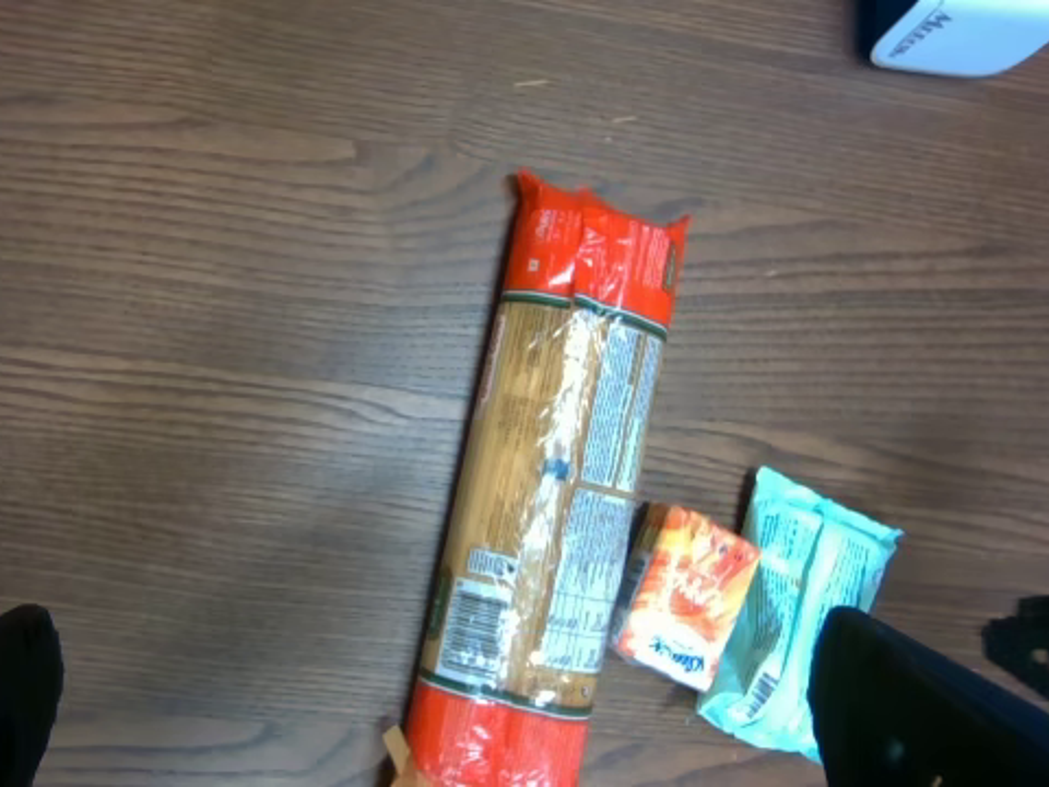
Input: How far should the jaws open to grab the barcode at (473, 641)?
Output: approximately 0.03 m
Input: how big is the barcode at (473, 641) lengthwise
Output: approximately 0.04 m
Input: What is the distance between the packet at (827, 547) and the barcode at (473, 641), measured point to point?
Output: approximately 0.18 m
Input: How far away does the barcode at (473, 641) sit from the point where this was shot?
Output: approximately 0.32 m
